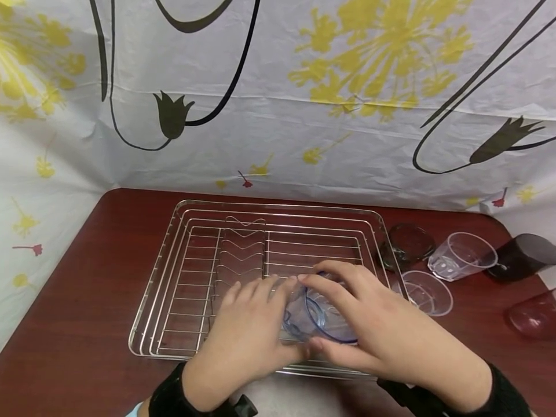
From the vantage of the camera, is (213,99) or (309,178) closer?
(213,99)

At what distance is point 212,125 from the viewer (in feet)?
1.663

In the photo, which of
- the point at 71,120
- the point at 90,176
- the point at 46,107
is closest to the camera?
the point at 46,107

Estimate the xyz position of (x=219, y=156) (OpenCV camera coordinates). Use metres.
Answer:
(-0.124, -0.124, 0.566)

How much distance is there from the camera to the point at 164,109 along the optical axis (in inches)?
18.63

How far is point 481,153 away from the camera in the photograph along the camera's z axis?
55.6cm

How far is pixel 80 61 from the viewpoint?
40.8cm

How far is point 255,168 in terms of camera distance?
598 millimetres

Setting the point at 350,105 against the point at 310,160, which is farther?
the point at 310,160

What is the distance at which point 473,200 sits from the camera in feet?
2.323

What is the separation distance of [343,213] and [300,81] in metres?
0.285

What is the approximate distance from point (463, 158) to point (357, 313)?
1.516ft

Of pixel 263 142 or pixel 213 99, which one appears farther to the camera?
pixel 263 142

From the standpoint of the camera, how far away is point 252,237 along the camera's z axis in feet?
1.938

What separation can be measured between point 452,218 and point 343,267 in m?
0.526

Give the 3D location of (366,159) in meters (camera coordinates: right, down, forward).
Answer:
(0.178, -0.111, 0.576)

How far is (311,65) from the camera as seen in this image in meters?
0.422

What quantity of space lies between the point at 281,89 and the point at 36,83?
1.276ft

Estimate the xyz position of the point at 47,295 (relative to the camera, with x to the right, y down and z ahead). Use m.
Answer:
(-0.434, 0.183, 0.467)

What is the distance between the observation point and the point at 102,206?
670mm

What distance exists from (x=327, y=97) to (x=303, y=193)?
27.4 centimetres

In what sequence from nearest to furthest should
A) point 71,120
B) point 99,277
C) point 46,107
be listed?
point 46,107 < point 71,120 < point 99,277

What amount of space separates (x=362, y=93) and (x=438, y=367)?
41.9 cm
